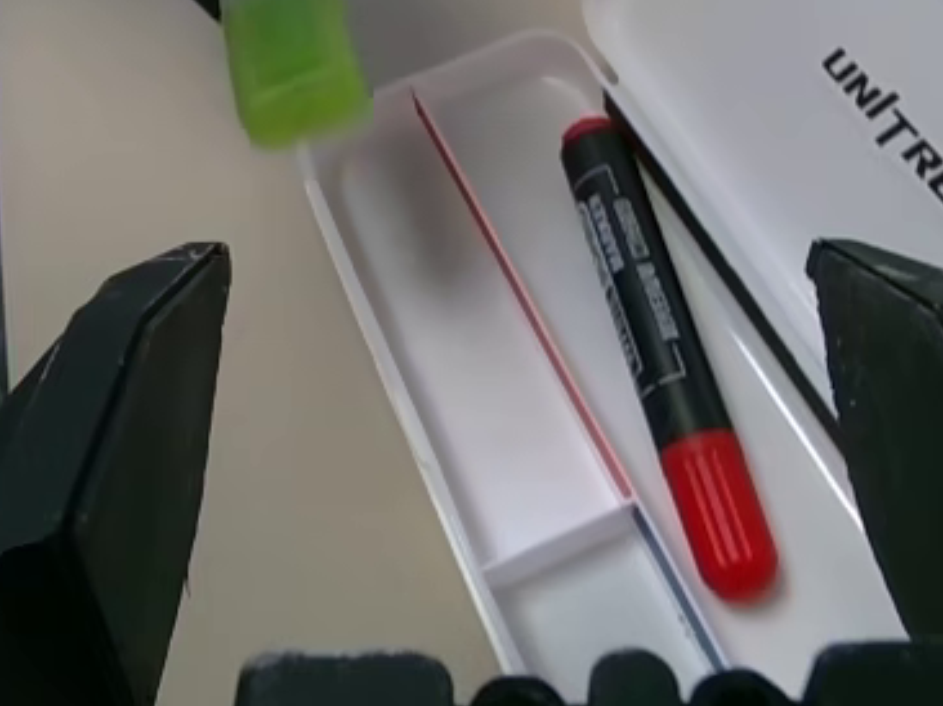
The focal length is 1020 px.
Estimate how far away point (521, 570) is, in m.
0.213
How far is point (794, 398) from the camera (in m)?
0.226
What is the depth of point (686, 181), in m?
0.255
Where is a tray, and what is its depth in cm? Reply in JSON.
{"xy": [431, 251], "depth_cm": 26.4}
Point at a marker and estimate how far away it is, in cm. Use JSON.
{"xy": [666, 351], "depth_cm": 22.8}
